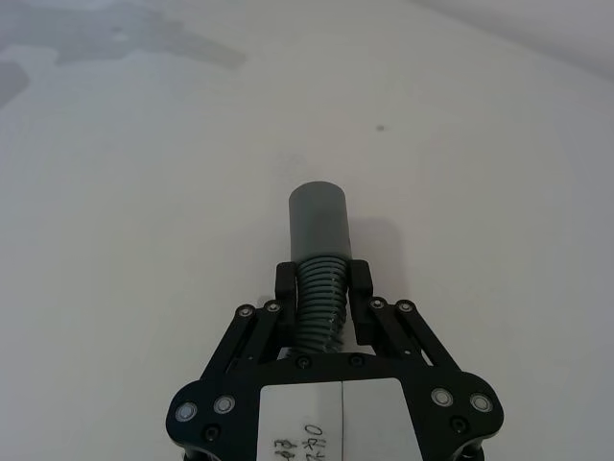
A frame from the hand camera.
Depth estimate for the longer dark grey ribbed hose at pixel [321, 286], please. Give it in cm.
16.5
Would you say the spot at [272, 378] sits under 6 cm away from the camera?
no
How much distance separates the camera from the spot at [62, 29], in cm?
32.5
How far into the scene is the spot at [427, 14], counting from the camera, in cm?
31.6
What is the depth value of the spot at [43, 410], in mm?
171
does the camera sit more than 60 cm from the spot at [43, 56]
no
